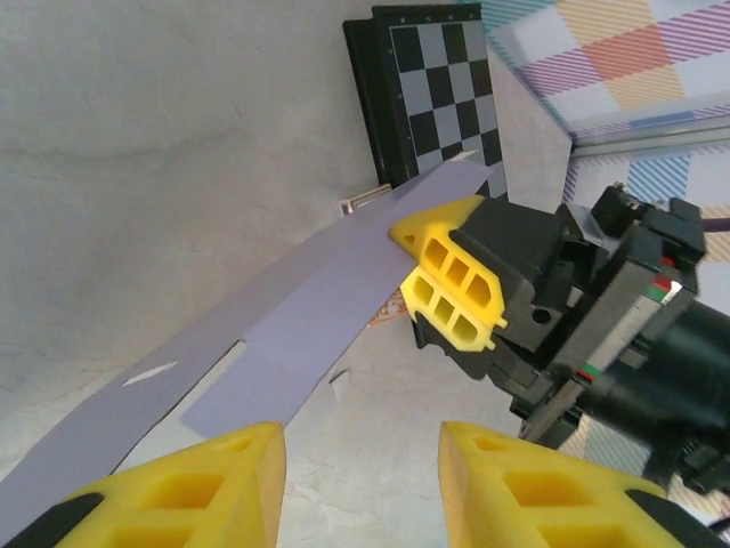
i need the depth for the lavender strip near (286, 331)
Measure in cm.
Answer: 14.6
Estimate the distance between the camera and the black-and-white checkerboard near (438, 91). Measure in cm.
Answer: 46.1
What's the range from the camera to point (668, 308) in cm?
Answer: 12.7
